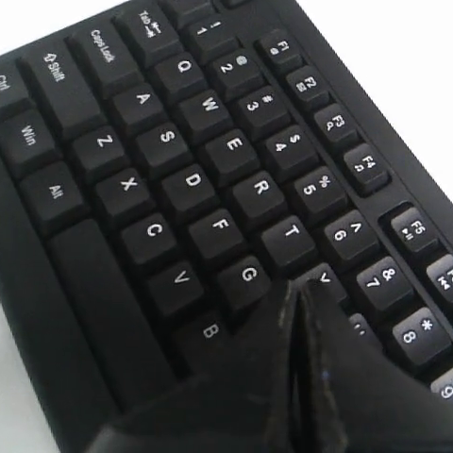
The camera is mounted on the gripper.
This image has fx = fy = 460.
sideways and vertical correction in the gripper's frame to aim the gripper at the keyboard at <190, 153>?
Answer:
Move 4 cm left and 3 cm up.
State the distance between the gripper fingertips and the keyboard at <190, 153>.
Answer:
8 cm, roughly.
